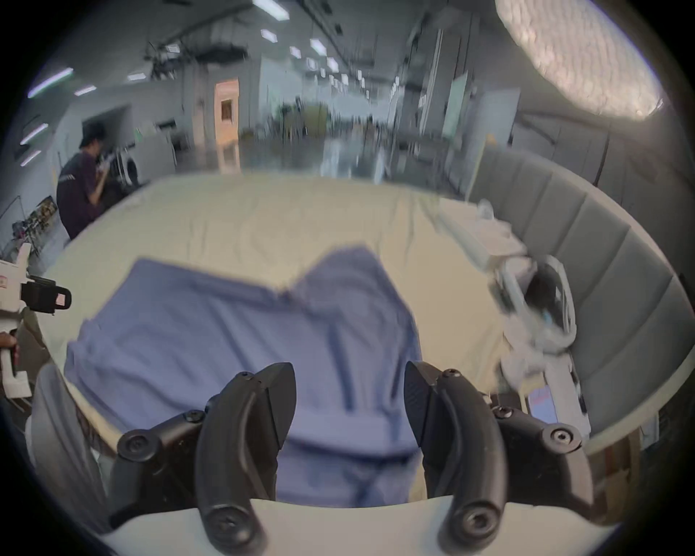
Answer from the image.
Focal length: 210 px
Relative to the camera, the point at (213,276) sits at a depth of 365 mm.
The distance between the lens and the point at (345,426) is 211 mm.
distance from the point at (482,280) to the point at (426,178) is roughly 3614 mm
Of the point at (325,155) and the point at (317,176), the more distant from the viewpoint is the point at (325,155).
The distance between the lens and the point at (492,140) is 685 mm.
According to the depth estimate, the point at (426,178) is 3355 mm from the camera.
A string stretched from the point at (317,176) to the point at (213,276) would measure 734 mm.
